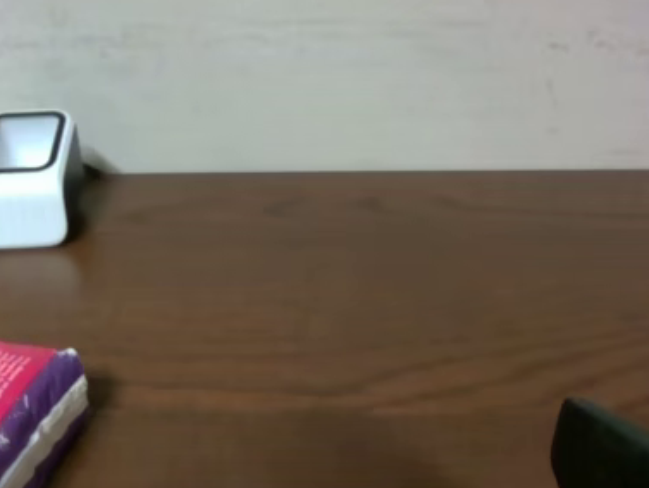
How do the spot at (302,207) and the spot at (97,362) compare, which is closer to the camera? the spot at (97,362)
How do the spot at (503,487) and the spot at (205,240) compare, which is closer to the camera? the spot at (503,487)
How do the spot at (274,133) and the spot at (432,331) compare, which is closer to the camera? the spot at (432,331)
